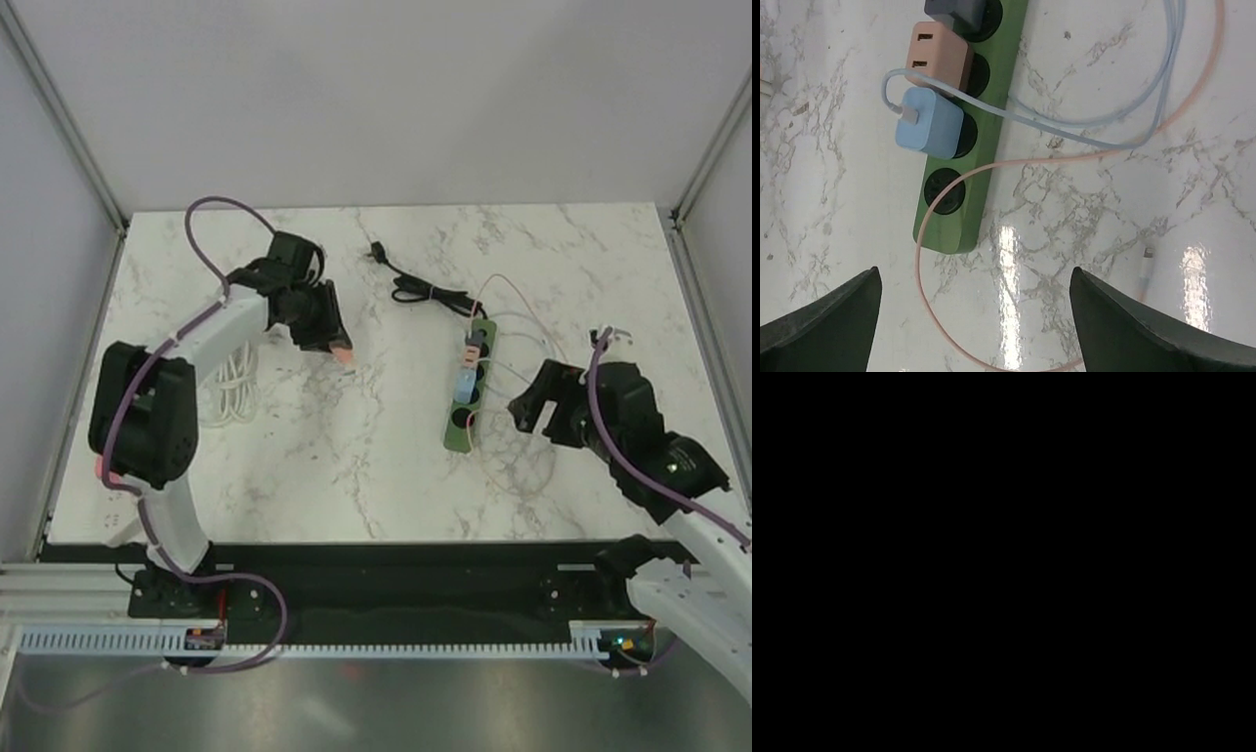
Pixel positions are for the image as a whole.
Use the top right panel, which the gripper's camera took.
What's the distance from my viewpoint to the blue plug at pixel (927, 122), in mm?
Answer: 255
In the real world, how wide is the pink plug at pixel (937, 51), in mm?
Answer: 48
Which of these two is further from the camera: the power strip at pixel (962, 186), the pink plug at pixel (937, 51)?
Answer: power strip
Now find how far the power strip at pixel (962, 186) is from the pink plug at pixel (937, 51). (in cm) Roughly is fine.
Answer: 10
